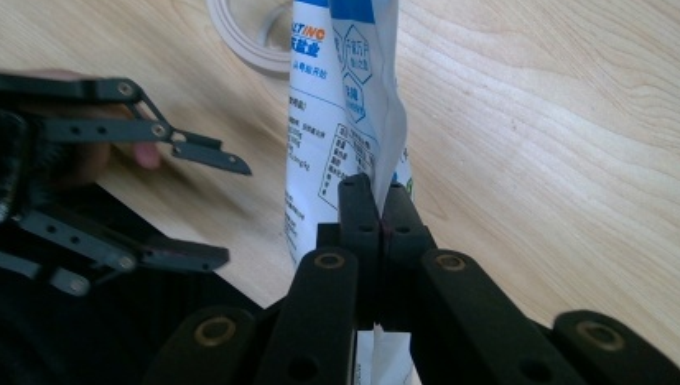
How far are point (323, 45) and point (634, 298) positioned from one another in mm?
286

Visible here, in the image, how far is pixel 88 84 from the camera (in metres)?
0.15

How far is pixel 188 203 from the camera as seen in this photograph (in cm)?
26.0

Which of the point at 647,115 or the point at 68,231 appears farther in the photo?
the point at 647,115

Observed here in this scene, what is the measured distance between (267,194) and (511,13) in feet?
0.70

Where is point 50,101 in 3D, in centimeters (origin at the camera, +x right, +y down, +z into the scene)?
(-12.7, -4.0, 15.5)

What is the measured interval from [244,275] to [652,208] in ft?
0.97

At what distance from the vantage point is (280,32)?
25.1 centimetres

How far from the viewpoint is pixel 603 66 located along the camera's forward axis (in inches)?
9.80

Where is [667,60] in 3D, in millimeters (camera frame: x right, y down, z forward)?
(227, -92, 248)

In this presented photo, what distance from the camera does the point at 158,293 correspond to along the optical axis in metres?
0.31

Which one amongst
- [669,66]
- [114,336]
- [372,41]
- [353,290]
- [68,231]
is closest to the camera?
[353,290]

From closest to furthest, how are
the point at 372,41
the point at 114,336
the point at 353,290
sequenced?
1. the point at 353,290
2. the point at 372,41
3. the point at 114,336

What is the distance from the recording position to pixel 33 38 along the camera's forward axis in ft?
0.84

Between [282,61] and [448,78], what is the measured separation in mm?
137

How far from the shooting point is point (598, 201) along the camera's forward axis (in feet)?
0.83

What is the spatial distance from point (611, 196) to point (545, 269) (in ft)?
0.23

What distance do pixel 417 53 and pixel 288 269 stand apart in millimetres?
179

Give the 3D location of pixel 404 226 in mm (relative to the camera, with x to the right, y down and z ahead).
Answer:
(15, 8, 83)

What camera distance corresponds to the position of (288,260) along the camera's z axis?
26.1cm

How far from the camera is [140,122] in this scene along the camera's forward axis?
0.16m

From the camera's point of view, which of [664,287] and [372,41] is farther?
[664,287]

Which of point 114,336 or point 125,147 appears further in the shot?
point 114,336
